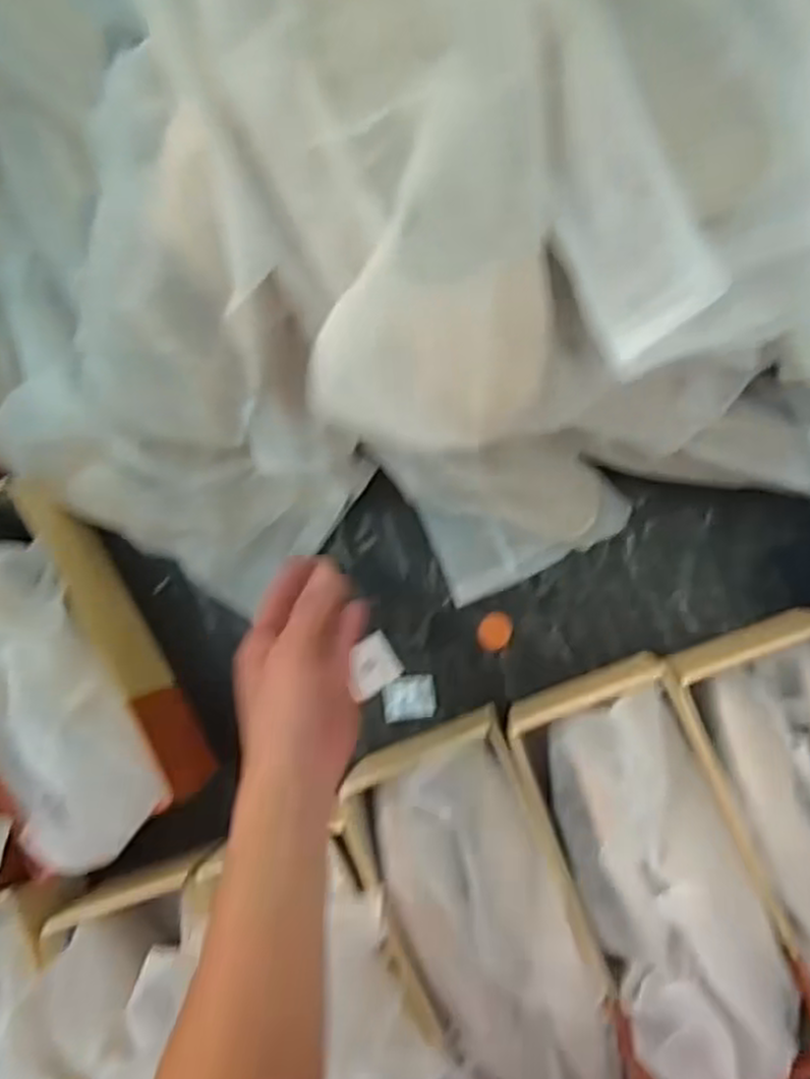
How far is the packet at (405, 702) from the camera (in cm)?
64.1
